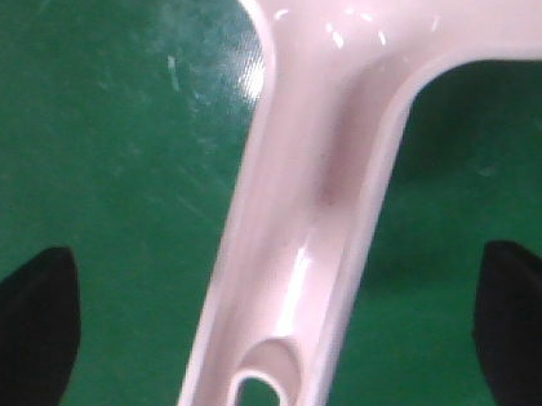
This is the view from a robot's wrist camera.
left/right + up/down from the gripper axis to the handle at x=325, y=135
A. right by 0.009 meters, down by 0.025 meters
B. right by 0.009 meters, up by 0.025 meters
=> B
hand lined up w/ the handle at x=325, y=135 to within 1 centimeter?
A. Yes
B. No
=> B
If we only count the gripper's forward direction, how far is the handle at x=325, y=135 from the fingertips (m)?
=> 0.014 meters
